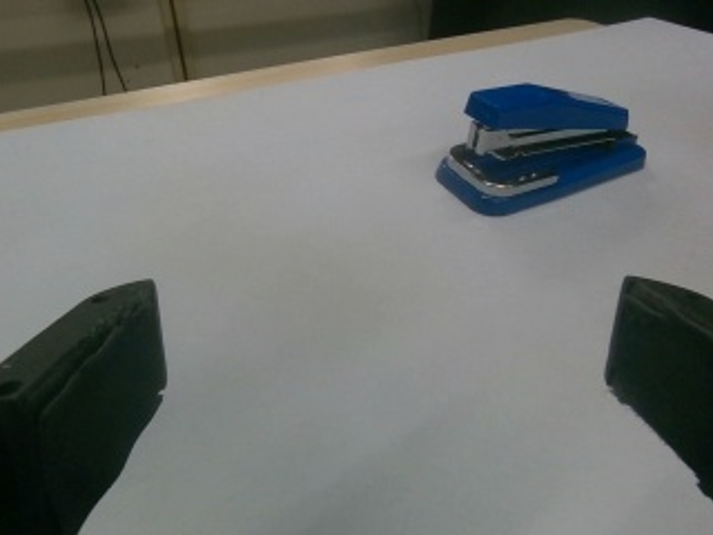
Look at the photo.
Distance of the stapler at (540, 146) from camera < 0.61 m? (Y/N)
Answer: Y.
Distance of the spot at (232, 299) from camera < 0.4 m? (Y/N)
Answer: Y.
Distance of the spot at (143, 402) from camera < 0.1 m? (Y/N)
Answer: Y.
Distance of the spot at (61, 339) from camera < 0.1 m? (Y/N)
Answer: Y.
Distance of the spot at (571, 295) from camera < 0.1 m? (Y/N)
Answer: N.
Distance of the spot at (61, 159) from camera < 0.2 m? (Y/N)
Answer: N.
